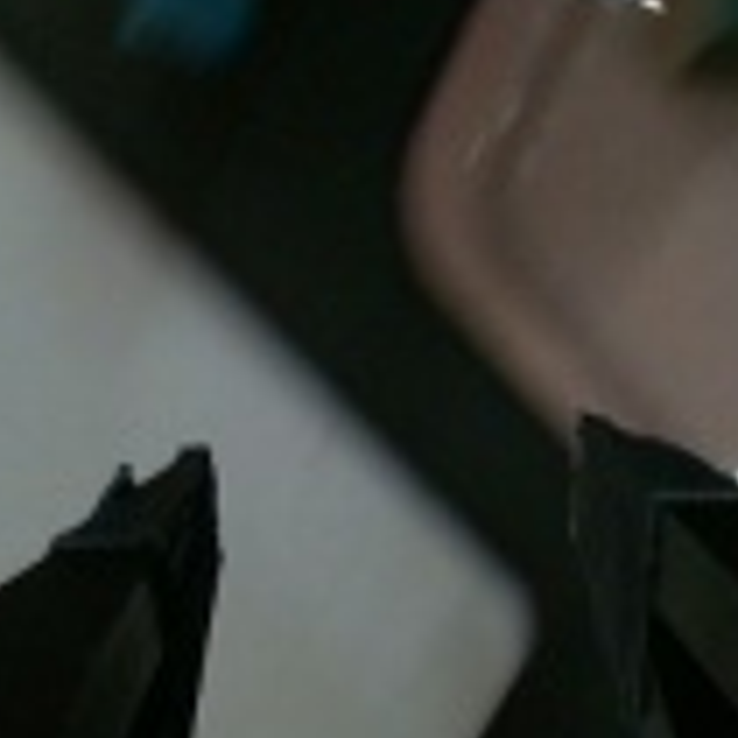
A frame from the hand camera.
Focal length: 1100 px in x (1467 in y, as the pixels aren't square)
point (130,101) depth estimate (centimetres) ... 23
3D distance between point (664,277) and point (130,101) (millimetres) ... 112
